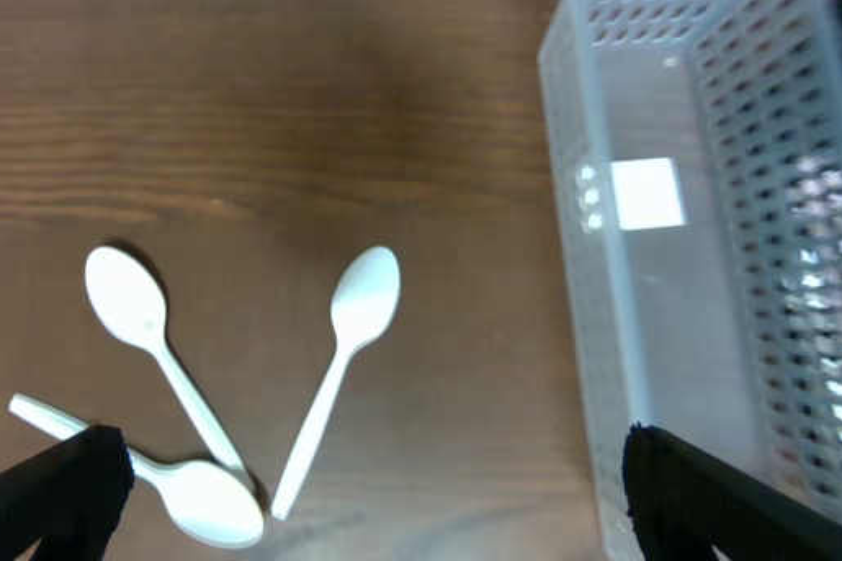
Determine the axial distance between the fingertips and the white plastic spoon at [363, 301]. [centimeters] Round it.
The axial distance from the jaws to the white plastic spoon at [363, 301] is 21 centimeters.

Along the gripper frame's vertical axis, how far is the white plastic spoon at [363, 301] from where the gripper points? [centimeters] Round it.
The up/down offset of the white plastic spoon at [363, 301] from the tool axis, in the end effector's frame, is 9 centimeters down.

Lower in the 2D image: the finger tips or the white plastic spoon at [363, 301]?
The finger tips are lower in the 2D image.

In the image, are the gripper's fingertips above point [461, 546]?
Yes.

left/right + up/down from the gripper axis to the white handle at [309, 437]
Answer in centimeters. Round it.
To line the gripper up with the white handle at [309, 437] in its own frame, it should move 4 centimeters left and 16 centimeters down.

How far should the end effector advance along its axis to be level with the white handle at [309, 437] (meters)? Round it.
Along where the gripper points, the separation between its tips and the white handle at [309, 437] is 0.17 meters.

